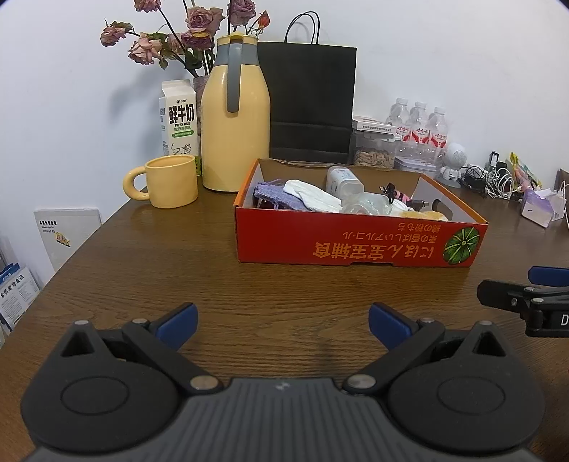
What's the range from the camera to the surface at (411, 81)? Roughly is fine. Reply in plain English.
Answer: The estimated depth of the surface at (411, 81) from the camera is 620 mm.
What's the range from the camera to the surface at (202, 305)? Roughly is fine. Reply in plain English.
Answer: The estimated depth of the surface at (202, 305) from the camera is 245 mm.
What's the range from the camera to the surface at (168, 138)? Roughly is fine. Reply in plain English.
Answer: The estimated depth of the surface at (168, 138) from the camera is 527 mm.
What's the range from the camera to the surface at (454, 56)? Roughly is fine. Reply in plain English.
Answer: The estimated depth of the surface at (454, 56) from the camera is 564 mm.
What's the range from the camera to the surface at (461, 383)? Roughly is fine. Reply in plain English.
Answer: The estimated depth of the surface at (461, 383) from the camera is 49 mm.
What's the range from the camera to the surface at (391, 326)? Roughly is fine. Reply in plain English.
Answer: The estimated depth of the surface at (391, 326) from the camera is 109 mm.
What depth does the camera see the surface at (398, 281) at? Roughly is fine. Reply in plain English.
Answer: The camera is separated from the surface at (398, 281) by 289 mm.
